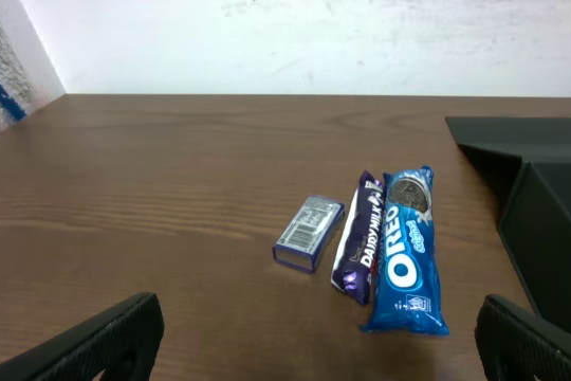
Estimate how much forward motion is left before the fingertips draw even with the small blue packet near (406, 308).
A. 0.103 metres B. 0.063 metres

A

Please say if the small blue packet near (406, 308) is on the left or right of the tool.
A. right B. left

A

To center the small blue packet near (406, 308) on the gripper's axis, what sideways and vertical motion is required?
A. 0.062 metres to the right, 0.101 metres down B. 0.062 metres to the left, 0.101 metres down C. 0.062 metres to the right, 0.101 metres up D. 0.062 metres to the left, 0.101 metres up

A

